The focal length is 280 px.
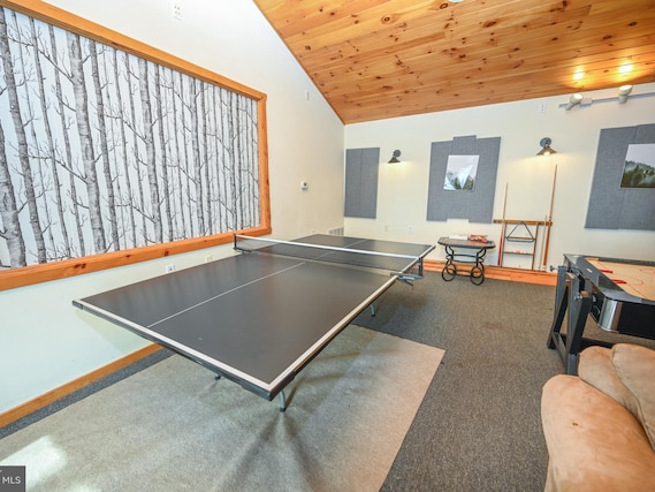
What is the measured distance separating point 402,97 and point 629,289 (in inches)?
139

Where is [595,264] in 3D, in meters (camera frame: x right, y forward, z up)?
(1.91, 2.13, -0.13)

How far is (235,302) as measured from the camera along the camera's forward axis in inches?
59.1

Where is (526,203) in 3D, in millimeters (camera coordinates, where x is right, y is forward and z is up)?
(2815, 4185, 604)

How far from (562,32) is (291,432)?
410 cm

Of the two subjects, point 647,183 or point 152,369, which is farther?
point 647,183

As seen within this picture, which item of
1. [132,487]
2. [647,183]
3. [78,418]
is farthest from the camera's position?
[647,183]

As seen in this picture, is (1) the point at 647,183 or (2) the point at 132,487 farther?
(1) the point at 647,183

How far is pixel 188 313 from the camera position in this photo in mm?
1349

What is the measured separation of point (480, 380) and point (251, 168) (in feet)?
9.48

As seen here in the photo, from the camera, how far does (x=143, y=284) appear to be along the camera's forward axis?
1780 mm

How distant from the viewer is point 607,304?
154cm

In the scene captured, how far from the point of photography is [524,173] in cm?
413

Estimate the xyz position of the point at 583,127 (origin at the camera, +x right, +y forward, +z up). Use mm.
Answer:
(3215, 3756, 1499)

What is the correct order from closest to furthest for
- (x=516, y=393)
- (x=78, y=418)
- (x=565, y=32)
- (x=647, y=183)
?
(x=78, y=418) < (x=516, y=393) < (x=565, y=32) < (x=647, y=183)

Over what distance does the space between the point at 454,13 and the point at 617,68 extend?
6.53 ft

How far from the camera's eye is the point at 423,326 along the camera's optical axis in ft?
9.09

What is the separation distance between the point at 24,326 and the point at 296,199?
9.81ft

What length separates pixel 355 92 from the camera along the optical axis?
4218 mm

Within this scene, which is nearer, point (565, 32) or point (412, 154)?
point (565, 32)

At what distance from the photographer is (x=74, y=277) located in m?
1.82

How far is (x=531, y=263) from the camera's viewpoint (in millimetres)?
4281

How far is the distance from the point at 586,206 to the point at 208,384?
485 cm
